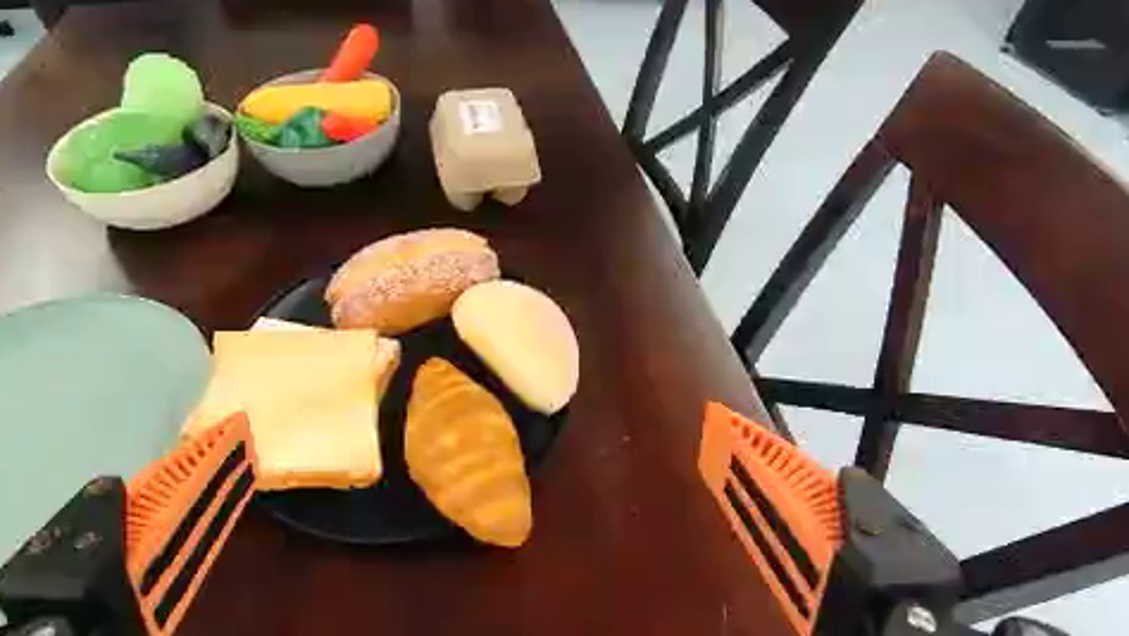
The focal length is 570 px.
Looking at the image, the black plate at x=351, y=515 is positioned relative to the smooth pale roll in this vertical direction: down.
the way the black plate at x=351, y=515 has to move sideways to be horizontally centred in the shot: right.
